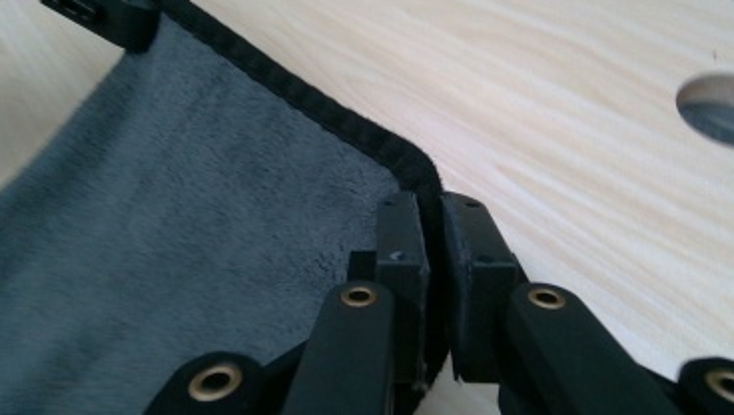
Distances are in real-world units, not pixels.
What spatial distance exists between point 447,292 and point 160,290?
0.427 feet

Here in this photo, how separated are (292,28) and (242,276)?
17.7cm

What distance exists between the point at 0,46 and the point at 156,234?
0.25m

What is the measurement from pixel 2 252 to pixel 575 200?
24.2 centimetres

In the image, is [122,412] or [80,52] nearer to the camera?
[122,412]

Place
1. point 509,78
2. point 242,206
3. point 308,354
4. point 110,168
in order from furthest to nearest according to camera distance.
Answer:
point 509,78, point 110,168, point 242,206, point 308,354

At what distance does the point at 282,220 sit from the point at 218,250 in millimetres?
30

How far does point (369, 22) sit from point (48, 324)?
222 millimetres

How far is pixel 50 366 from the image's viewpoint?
0.16 m

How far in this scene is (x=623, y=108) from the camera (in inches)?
7.78

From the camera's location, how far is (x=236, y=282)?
16.4 centimetres

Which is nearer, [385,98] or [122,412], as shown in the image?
[122,412]

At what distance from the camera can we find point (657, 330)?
14.3 cm

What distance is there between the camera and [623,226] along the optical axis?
165mm

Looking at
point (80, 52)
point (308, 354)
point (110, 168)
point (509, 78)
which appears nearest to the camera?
point (308, 354)

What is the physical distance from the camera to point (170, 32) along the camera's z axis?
0.18m

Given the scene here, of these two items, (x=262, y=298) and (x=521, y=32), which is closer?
(x=262, y=298)

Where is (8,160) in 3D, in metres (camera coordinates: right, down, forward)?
(-0.197, -0.026, 0.244)

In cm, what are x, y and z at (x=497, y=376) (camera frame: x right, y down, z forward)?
(2.3, 3.0, 7.7)

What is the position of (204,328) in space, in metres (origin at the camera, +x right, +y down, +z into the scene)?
(-0.058, 0.044, 0.159)

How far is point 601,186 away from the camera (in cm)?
17.6

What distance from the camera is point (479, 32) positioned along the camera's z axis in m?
0.24

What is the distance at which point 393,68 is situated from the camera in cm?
23.7
